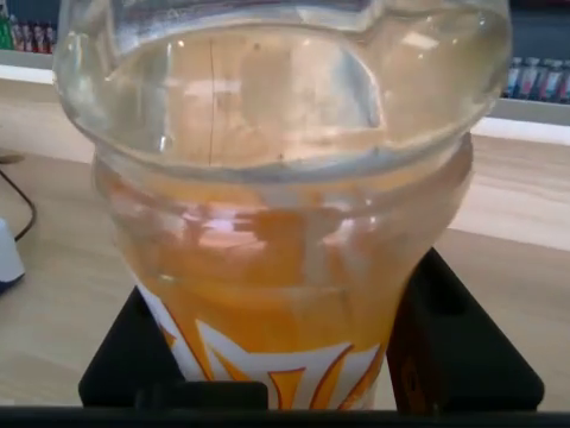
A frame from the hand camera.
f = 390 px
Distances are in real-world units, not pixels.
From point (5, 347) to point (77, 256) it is 0.132 m.
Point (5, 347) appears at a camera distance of 0.310 m.
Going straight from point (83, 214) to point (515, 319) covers 0.517 m.
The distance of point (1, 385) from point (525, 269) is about 0.524 m.
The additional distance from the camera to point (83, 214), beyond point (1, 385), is 0.221 m.
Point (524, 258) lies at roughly 0.470 m from the camera.
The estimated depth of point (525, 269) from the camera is 0.453 m.
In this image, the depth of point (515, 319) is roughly 0.385 m.
